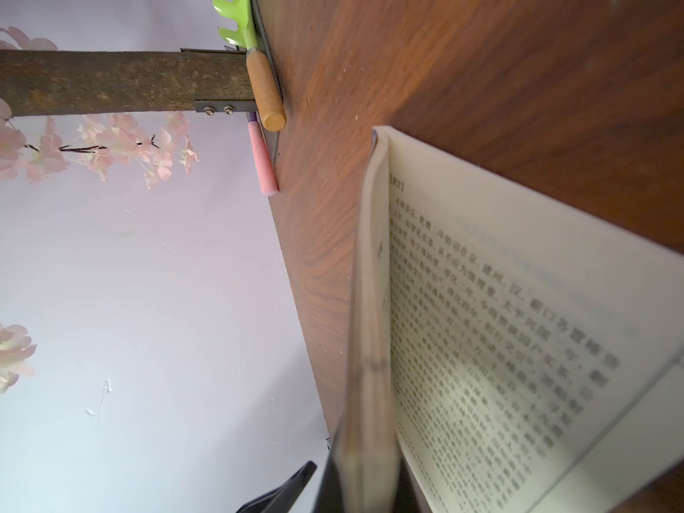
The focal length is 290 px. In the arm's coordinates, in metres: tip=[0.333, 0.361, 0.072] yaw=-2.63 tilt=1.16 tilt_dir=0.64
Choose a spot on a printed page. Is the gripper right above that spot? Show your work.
Printed page: at (510, 311)
Spot straight below the gripper: (478, 364)
Error right in the picture ≈ 0.004 m
Error up in the picture ≈ 0.029 m
Picture right, in the arm's axes = (cos(yaw), sin(yaw)) = (cos(-2.63), sin(-2.63)) = (-0.872, -0.490)
Picture up, in the arm's axes = (-sin(yaw), cos(yaw)) = (0.490, -0.872)
Move = error right × picture right + error up × picture up = 0.004 × (-0.872, -0.490) + 0.029 × (0.490, -0.872) = (0.011, -0.027) m
New position = tip + move = (0.333, 0.361) + (0.011, -0.027) = (0.344, 0.334) m
Length of the move = √(0.011² + (-0.027)²) = 0.029 m
Lined up (within 0.02 m)? 0.029 ≥ 0.02, so no
